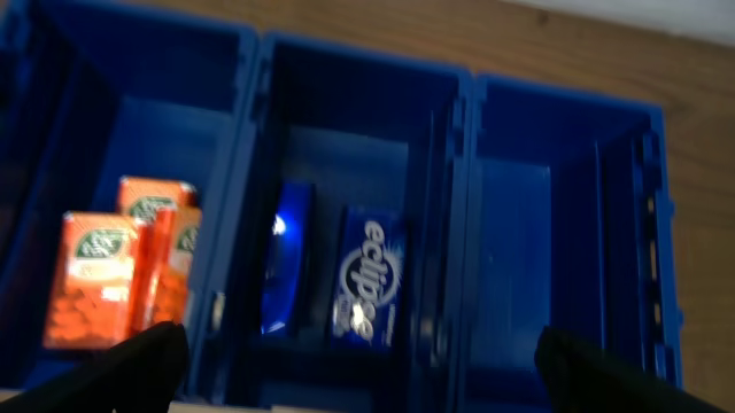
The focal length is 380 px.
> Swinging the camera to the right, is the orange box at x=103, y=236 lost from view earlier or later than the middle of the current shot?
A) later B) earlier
B)
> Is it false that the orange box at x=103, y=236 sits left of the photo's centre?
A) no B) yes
A)
